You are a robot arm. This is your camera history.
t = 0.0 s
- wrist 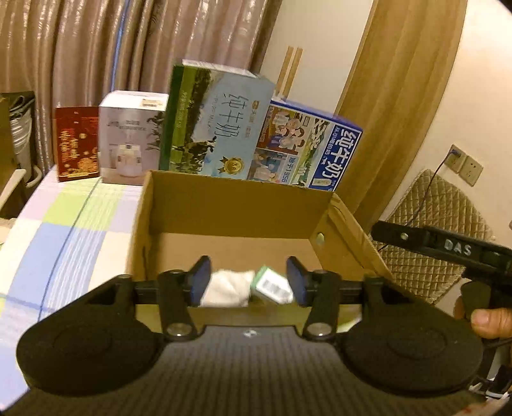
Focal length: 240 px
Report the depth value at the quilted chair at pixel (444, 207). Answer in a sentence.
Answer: The distance between the lens and the quilted chair at pixel (444, 207) is 66.9 cm.
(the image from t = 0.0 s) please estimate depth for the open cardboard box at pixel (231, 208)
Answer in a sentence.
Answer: The distance between the lens and the open cardboard box at pixel (231, 208) is 40.7 cm.
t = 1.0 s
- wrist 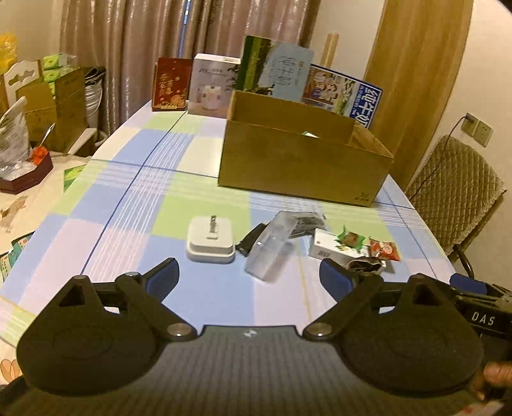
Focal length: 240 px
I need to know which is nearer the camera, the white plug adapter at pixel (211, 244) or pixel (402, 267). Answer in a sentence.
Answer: Between the white plug adapter at pixel (211, 244) and pixel (402, 267), the lens is nearest to the white plug adapter at pixel (211, 244).
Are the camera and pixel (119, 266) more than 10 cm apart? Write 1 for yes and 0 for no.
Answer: 1
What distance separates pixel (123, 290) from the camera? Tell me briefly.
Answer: Along the camera's viewing axis, pixel (123, 290) is 7.7 cm out.
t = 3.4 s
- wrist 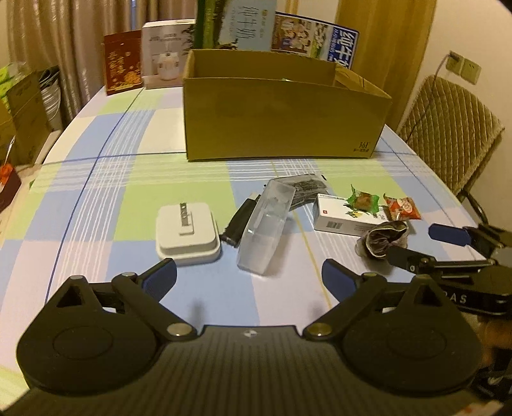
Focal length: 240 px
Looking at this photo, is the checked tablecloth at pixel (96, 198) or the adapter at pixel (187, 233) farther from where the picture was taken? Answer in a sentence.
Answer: Of the checked tablecloth at pixel (96, 198) and the adapter at pixel (187, 233), the one sitting further away is the checked tablecloth.
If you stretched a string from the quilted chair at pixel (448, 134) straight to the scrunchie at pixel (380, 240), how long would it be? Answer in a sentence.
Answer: As the crow flies, the quilted chair at pixel (448, 134) to the scrunchie at pixel (380, 240) is 82.0 cm.
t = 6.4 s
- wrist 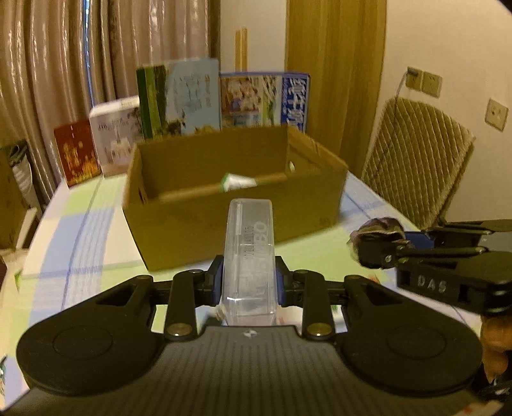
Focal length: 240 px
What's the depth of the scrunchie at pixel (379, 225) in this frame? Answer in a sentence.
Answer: In this image, the depth of the scrunchie at pixel (379, 225) is roughly 18.3 cm.
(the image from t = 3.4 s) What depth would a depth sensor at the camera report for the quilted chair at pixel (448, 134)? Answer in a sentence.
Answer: The quilted chair at pixel (448, 134) appears at a camera distance of 65.8 cm.
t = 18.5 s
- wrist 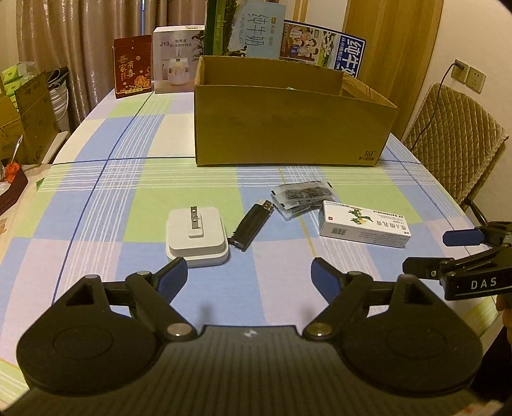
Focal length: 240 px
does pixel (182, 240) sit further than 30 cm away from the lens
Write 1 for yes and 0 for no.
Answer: 0
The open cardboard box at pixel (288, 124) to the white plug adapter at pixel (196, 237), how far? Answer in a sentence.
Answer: The segment joining the open cardboard box at pixel (288, 124) and the white plug adapter at pixel (196, 237) has a length of 20.9 cm.
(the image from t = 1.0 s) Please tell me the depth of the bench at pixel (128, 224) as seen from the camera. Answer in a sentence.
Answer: The bench at pixel (128, 224) appears at a camera distance of 32.4 cm.
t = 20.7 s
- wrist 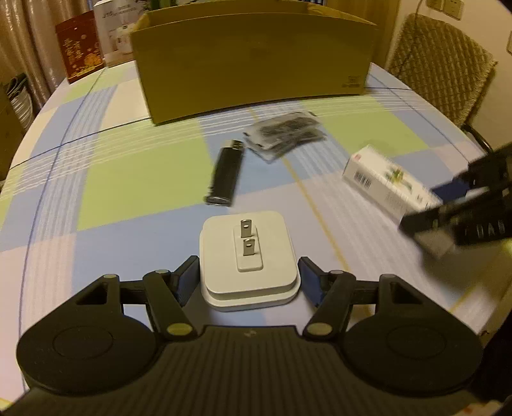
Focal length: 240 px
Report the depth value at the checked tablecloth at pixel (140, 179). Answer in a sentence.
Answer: The image puts the checked tablecloth at pixel (140, 179) at a depth of 22.6 cm.
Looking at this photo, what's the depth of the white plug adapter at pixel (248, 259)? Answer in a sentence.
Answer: Looking through the camera, the white plug adapter at pixel (248, 259) is about 13.4 cm away.
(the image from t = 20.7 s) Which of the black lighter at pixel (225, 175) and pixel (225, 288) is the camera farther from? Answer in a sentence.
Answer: Ranking the black lighter at pixel (225, 175) and pixel (225, 288) by depth, the farther comes out as the black lighter at pixel (225, 175).
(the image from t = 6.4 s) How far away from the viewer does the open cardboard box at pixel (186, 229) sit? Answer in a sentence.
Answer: From the lens, the open cardboard box at pixel (186, 229) is about 31.2 cm away.
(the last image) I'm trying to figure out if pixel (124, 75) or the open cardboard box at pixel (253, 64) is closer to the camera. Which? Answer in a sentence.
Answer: Between the open cardboard box at pixel (253, 64) and pixel (124, 75), the nearer to the camera turns out to be the open cardboard box at pixel (253, 64).
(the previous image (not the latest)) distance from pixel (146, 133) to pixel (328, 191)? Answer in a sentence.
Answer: The actual distance between pixel (146, 133) and pixel (328, 191) is close to 34.9 cm.
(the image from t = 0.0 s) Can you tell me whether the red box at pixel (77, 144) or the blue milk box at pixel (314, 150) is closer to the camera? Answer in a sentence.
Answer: Of the red box at pixel (77, 144) and the blue milk box at pixel (314, 150), the lower depth value goes to the red box.
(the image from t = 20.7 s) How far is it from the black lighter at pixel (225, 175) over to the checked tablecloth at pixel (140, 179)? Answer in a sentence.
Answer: The real-world distance between the black lighter at pixel (225, 175) and the checked tablecloth at pixel (140, 179) is approximately 8.9 cm.
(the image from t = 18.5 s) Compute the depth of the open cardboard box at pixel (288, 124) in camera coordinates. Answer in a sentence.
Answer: The open cardboard box at pixel (288, 124) is at a depth of 33.1 cm.
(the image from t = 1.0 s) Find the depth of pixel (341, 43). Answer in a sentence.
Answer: Seen from the camera, pixel (341, 43) lies at a depth of 89.6 cm.
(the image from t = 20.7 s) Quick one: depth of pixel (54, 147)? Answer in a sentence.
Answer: Relative to the camera, pixel (54, 147) sits at a depth of 26.8 cm.
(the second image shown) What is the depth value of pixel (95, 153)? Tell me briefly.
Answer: The range from the camera to pixel (95, 153) is 44.4 cm.
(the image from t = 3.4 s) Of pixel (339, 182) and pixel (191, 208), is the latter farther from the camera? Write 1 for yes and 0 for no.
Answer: 0
